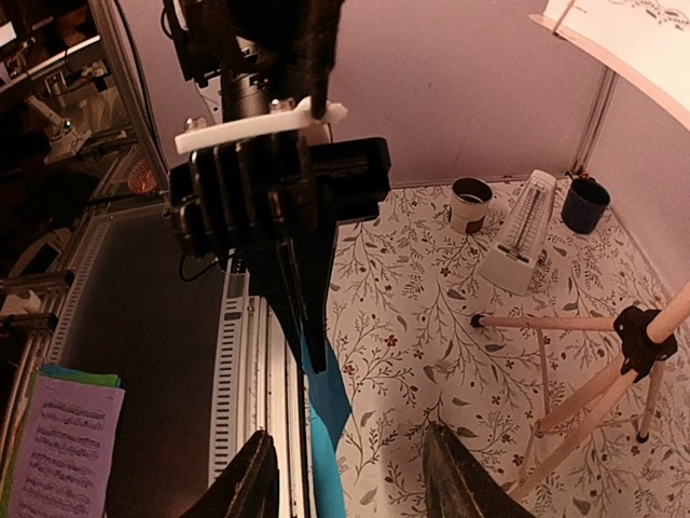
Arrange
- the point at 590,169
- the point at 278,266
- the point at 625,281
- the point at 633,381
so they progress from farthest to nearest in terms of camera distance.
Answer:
the point at 590,169
the point at 625,281
the point at 633,381
the point at 278,266

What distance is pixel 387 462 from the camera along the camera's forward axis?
419 mm

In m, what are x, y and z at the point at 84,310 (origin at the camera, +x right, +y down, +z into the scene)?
(-0.517, 0.106, 0.594)

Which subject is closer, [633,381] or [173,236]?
[633,381]

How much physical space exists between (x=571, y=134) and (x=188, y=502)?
1066mm

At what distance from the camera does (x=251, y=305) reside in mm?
588

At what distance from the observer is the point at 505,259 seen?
0.557 m

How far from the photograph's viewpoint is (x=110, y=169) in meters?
0.929

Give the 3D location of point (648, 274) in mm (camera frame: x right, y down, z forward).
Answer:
(618, 37, 577)

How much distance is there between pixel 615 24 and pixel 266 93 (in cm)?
22.0

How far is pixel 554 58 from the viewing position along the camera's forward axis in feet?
2.026

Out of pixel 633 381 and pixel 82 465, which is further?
pixel 82 465

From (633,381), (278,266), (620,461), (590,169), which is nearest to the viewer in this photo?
(278,266)

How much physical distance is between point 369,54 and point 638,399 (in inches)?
29.87

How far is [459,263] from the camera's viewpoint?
628 mm

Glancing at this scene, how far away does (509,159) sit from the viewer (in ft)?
2.672

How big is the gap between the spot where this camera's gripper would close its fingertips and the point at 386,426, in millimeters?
401

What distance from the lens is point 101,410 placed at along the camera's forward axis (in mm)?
458

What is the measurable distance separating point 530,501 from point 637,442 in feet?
0.659

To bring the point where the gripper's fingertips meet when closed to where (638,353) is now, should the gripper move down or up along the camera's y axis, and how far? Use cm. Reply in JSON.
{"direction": "down", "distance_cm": 2.0}

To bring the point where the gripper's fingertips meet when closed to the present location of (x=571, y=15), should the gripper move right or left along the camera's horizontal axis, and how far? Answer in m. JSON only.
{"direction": "right", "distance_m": 0.164}

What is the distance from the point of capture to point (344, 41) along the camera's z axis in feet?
1.940

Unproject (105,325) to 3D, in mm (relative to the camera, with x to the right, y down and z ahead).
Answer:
(-445, 126, 569)

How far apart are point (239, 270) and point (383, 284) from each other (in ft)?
0.839

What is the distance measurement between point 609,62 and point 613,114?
73.0cm

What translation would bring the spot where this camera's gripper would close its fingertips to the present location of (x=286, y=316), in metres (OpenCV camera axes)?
(-0.028, -0.026, 0.066)

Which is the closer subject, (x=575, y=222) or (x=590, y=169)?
(x=575, y=222)
